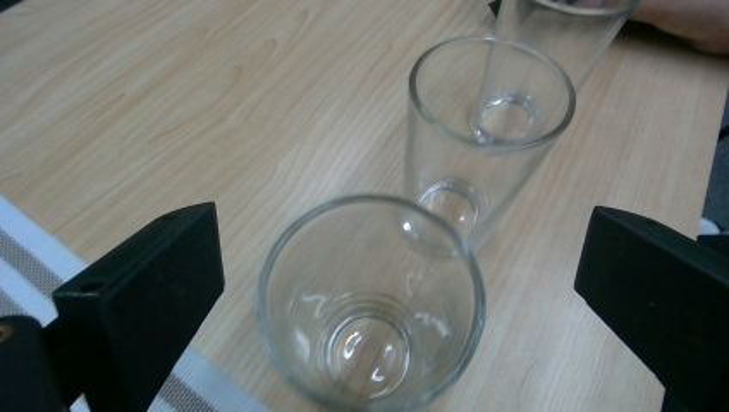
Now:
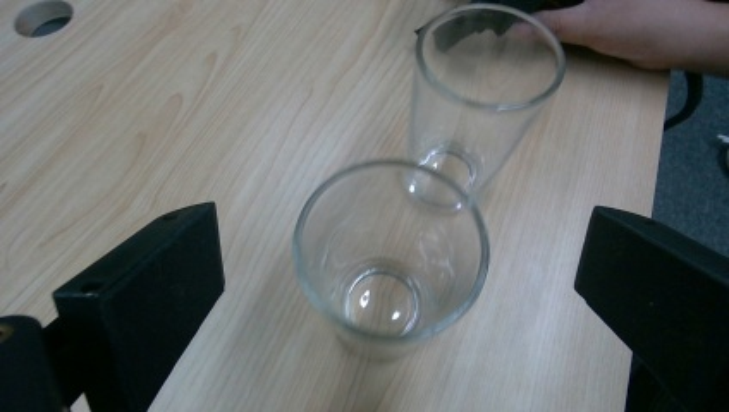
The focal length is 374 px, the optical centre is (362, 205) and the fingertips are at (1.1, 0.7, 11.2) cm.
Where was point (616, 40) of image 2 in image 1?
[683, 15]
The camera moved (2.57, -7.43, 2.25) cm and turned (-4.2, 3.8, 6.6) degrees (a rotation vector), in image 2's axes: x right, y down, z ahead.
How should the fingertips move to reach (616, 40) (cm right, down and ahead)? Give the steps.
Match in image 1: (683, 15)
Lens distortion: small
With the camera's turn undone = (683, 15) rotated by (4.2, -3.8, -6.6) degrees = (630, -44)
Parallax in y = -44 - 40 = -84 px
Pixels from centre = -44 - 205 = -249 px
Depth = (focal length * move down - pixels from centre * move ahead) / parallax = (374 * (-7.43) - (-249) * 2.25) / (-84) = (-2778.82 - (-560.25)) / (-84) = -2218.57 / (-84) = 26.4 cm
Right of the camera ~ 18.2 cm
Down from the camera ~ -11.8 cm
From the fingertips = (right, down, depth) - fingertips = (18.2, -11.8, 26.4) - (1.1, 0.7, 11.2) = (17.1, -12.5, 15.2) cm
Would the fingertips close on that exact spot? no
